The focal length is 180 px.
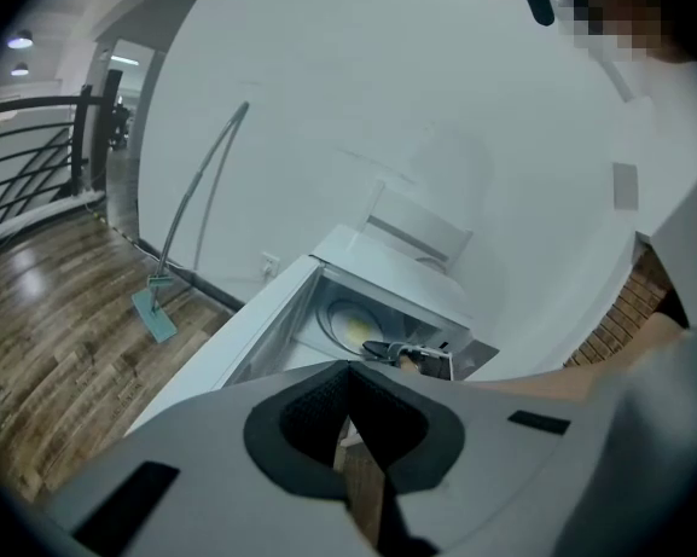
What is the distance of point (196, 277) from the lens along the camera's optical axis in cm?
83.3

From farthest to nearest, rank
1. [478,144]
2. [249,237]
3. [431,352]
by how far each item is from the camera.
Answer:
[249,237]
[478,144]
[431,352]

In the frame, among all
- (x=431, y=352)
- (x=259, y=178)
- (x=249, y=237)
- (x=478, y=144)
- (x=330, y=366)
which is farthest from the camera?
(x=249, y=237)

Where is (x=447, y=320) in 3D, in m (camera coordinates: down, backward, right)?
(0.085, -0.334, 0.196)

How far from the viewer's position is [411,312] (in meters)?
0.336

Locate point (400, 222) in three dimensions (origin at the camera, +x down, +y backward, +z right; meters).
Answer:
(-0.178, -0.560, 0.167)

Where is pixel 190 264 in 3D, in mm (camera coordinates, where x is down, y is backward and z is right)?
(-73, -801, -855)

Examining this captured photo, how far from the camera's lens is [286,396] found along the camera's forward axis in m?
0.066

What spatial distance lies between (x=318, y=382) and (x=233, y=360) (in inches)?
3.49

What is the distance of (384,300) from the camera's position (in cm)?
33.3

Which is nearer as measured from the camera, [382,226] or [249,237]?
[382,226]

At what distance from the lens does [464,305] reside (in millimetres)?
427

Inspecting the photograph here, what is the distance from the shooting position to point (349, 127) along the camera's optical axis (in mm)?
467

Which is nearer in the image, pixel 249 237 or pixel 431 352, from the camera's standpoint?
pixel 431 352

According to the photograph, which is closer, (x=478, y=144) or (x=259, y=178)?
(x=478, y=144)

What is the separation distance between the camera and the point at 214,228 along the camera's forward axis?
2.251 ft

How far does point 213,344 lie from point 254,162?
2.210 feet

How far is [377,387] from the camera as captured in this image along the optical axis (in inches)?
3.11

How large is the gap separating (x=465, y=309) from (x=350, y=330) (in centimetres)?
30.2

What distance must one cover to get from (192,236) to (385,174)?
0.914 metres

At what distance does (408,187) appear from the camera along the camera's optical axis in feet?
1.730

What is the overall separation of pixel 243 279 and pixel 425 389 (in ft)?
2.900

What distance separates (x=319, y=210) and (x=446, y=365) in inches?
22.24
